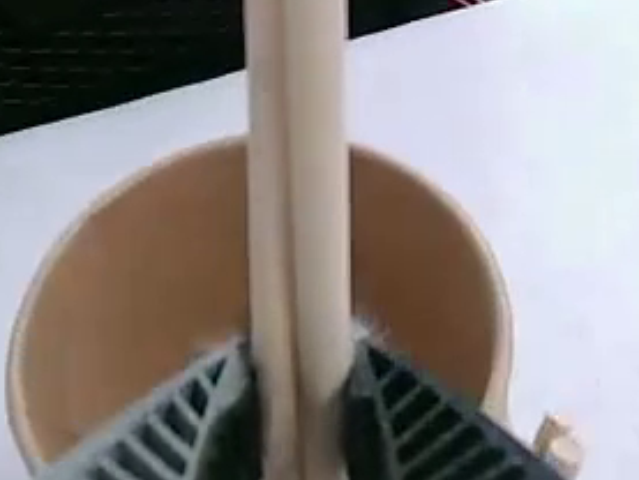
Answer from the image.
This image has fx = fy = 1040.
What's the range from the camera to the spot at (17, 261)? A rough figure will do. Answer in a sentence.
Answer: Measured from the camera, the spot at (17, 261) is 421 mm away.
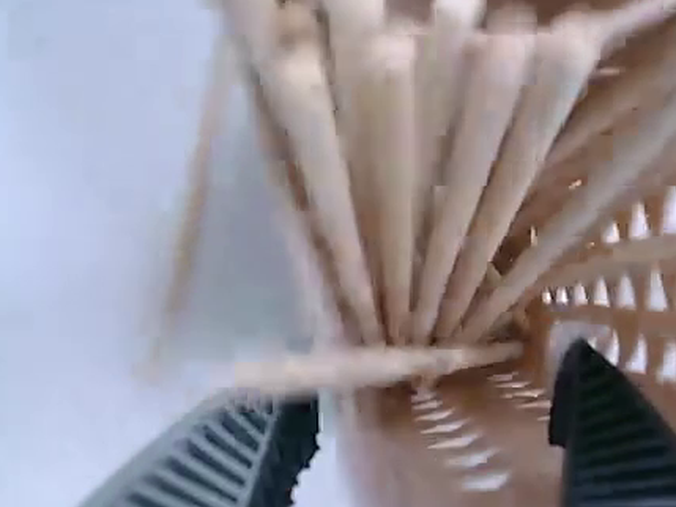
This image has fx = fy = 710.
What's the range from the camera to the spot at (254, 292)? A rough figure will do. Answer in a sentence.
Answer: Measured from the camera, the spot at (254, 292) is 275 mm away.
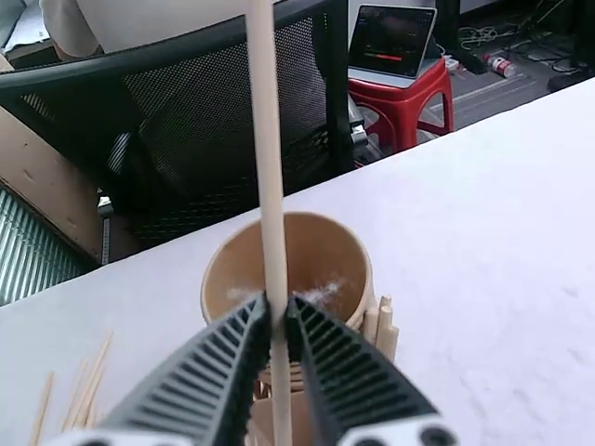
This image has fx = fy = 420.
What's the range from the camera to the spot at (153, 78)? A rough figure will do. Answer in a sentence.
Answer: Measured from the camera, the spot at (153, 78) is 547 mm away.
